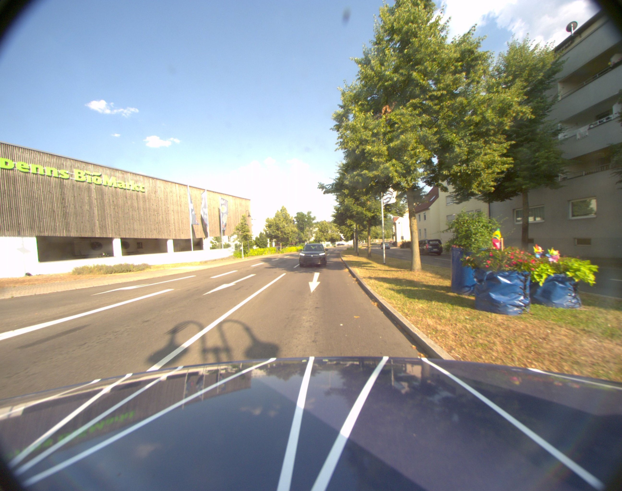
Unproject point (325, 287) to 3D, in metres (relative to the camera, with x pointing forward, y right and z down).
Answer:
(8.54, 0.52, 1.53)

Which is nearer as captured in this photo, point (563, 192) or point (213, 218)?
point (563, 192)

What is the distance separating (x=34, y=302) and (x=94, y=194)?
13.5 metres

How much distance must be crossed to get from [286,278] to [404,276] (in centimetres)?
543

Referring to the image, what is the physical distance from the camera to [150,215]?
2077 cm

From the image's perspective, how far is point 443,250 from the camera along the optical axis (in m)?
5.78

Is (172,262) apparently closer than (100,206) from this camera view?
No

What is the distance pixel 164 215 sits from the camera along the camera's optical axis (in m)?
22.1

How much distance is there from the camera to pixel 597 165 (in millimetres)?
14742

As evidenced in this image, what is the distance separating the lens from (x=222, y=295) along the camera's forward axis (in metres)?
7.68

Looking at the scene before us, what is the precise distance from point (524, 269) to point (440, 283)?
13.3 feet

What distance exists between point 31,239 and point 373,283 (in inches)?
847

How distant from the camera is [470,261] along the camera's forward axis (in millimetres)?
5102

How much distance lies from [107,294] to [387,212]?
18.5 metres

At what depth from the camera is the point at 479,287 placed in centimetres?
418

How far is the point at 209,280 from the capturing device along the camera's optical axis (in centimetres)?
1117

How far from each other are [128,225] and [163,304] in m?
17.5

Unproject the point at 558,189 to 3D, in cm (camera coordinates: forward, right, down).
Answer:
(1348, 1521, -361)

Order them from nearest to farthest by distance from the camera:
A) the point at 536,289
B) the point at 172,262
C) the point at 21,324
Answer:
the point at 536,289
the point at 21,324
the point at 172,262

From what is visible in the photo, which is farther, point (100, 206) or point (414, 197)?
point (100, 206)

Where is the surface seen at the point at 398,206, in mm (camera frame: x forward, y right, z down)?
(18108, 7144, -3404)

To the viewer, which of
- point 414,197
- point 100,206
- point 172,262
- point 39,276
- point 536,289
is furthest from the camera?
point 172,262

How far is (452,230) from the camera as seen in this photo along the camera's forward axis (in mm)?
5869
